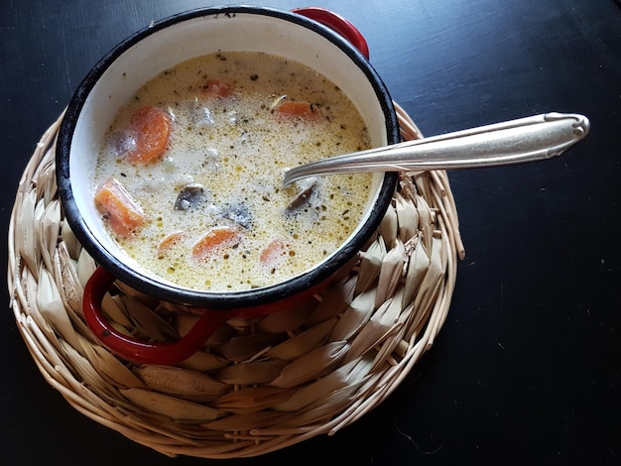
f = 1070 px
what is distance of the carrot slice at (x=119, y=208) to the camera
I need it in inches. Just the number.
20.5
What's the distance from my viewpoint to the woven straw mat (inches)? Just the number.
20.7
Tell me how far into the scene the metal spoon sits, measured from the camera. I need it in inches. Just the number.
18.7
